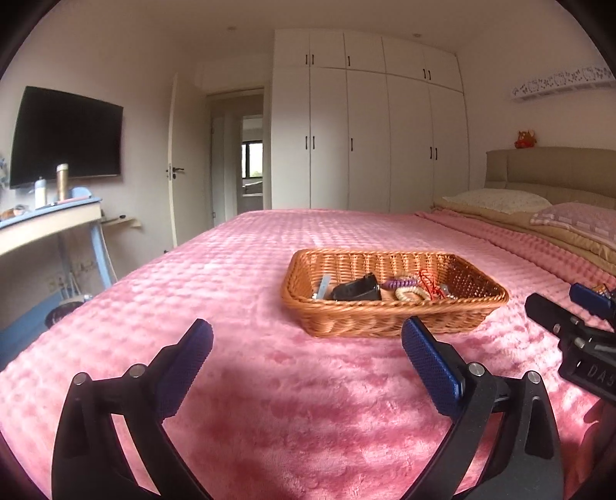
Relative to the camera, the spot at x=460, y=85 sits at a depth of 1.73 meters.
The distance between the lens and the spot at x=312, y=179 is 2.11 meters.
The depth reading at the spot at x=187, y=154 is 2.17 meters.
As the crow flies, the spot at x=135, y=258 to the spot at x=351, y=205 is 1.98 meters.
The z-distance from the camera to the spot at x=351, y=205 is 2.18 meters.
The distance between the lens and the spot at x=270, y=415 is 0.15 meters.
